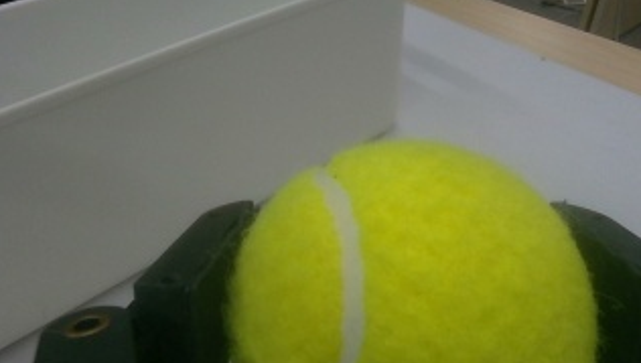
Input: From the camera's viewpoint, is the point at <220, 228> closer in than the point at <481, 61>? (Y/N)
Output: Y
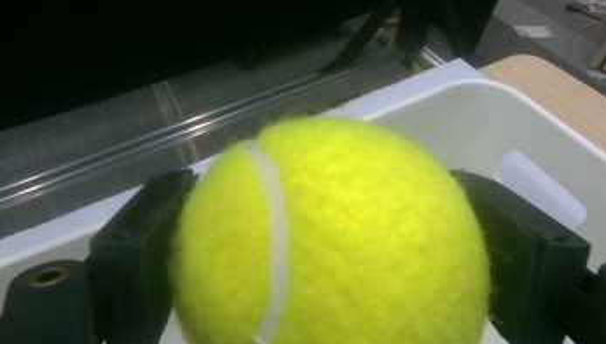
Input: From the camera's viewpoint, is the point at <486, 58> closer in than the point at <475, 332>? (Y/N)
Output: N
